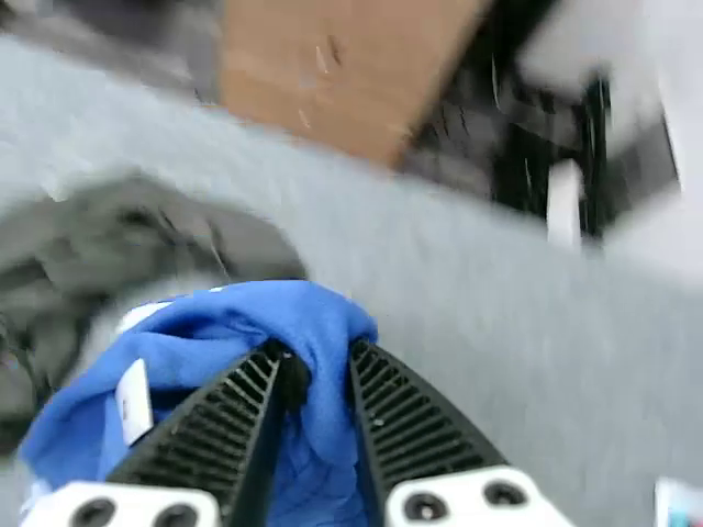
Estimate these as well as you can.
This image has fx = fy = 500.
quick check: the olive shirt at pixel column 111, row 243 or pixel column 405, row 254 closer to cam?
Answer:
olive shirt at pixel column 111, row 243
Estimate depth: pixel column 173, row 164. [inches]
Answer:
17.9
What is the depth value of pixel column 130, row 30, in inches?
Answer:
55.6
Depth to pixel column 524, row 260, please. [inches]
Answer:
18.4
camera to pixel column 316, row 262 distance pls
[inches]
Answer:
16.9
